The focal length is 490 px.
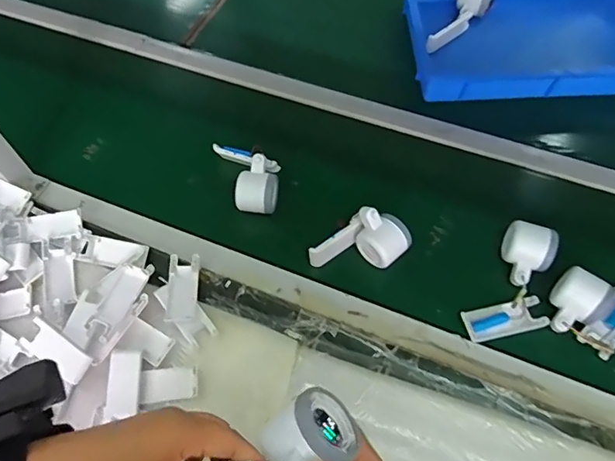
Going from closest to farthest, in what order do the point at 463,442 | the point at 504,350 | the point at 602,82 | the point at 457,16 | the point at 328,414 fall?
the point at 328,414 → the point at 463,442 → the point at 504,350 → the point at 602,82 → the point at 457,16

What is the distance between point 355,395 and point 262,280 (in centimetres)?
19.4

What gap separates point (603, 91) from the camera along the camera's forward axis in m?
0.816

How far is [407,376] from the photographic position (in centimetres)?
60.5

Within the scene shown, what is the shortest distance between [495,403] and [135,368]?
436mm

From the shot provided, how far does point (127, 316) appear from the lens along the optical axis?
613 mm

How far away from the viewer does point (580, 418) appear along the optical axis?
0.580 metres

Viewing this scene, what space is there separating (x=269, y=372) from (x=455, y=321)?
25.1 centimetres

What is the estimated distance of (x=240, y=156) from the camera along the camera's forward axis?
737 mm

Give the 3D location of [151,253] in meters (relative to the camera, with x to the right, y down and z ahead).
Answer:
(-0.218, 0.033, 0.667)

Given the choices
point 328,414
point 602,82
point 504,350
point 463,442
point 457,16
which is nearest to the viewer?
point 328,414

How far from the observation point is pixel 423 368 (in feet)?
2.006

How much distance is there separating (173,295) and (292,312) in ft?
0.518

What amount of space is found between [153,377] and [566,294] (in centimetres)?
52.2

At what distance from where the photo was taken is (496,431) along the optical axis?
0.573 metres

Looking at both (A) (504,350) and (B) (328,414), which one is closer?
(B) (328,414)

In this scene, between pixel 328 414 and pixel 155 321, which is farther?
pixel 155 321

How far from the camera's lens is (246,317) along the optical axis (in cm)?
63.5

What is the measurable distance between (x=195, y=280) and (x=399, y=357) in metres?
0.283

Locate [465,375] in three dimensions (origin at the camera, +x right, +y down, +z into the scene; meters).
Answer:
(0.192, 0.178, 0.609)

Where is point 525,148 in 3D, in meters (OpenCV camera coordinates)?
(0.350, -0.132, 0.804)

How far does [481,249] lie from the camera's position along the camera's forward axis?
703 millimetres

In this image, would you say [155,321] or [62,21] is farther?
[62,21]
